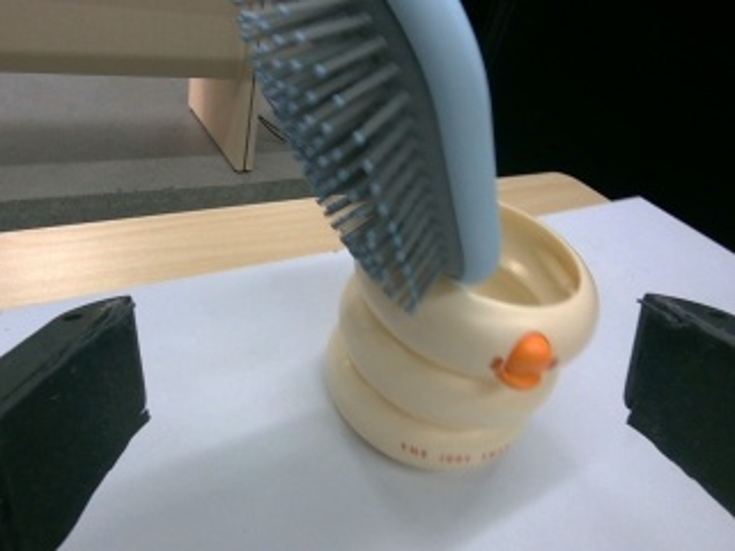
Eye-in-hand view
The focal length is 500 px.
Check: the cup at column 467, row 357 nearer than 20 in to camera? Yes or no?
Yes
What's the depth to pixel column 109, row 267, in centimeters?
Approx. 31.3 cm
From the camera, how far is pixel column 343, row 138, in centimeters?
Approx. 11.4 cm
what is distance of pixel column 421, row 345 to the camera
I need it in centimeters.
Approx. 18.6 cm
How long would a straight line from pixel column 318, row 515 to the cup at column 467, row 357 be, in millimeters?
Approx. 93 mm
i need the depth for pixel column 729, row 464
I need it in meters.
Approx. 0.074 m
